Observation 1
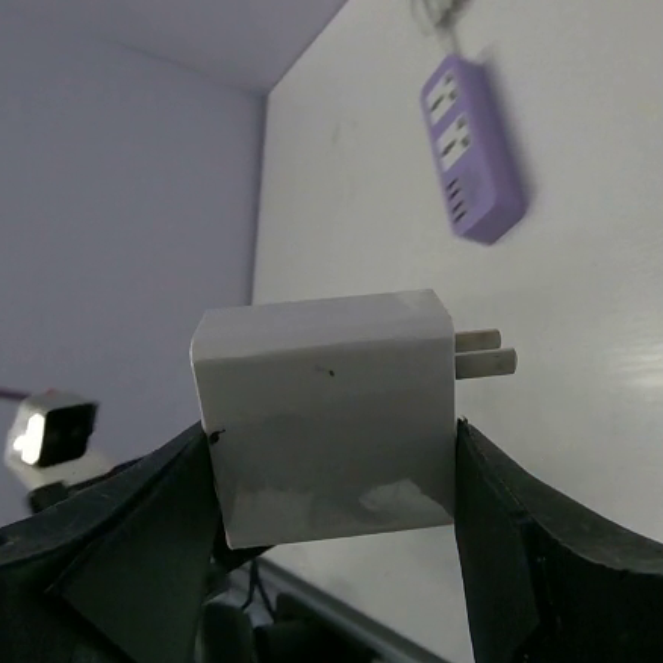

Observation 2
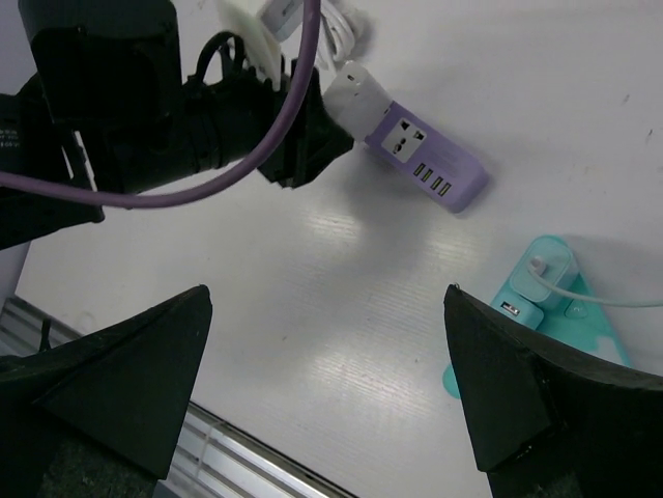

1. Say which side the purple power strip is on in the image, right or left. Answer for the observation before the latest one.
right
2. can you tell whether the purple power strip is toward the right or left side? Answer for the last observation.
right
